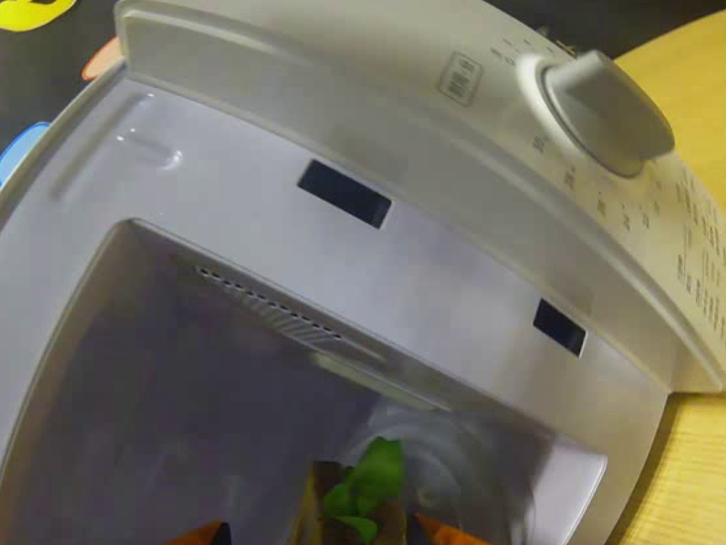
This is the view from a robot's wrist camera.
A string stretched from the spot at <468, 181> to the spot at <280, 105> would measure 0.046m.
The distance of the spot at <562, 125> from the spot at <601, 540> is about 0.167m.
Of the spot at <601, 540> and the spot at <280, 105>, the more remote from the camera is the spot at <601, 540>.
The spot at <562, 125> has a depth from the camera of 0.091m.
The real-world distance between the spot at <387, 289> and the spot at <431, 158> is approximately 0.037m.
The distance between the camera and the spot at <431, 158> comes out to 0.092m.
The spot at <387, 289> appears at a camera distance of 0.103m.
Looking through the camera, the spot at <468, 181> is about 0.094m away.
